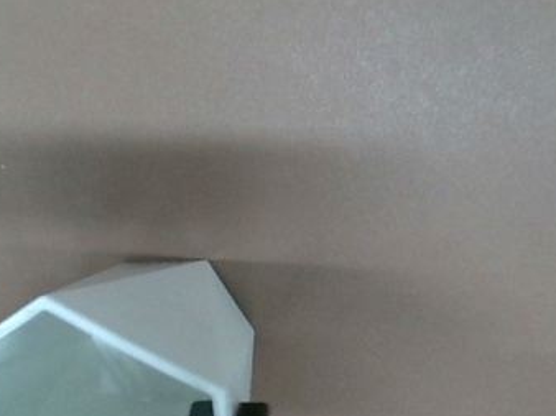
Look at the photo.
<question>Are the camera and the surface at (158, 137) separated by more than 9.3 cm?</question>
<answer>yep</answer>
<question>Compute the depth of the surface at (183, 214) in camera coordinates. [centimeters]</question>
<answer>approx. 23.2 cm</answer>
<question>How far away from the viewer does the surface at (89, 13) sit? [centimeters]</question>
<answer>approx. 22.3 cm</answer>
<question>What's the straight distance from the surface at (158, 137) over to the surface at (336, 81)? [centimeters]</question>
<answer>approx. 6.6 cm</answer>
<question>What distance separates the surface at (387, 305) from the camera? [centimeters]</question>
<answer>approx. 23.3 cm</answer>
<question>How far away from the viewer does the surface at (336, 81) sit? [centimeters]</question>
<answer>approx. 22.3 cm</answer>
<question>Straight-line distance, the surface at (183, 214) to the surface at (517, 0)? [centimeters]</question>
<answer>approx. 13.8 cm</answer>
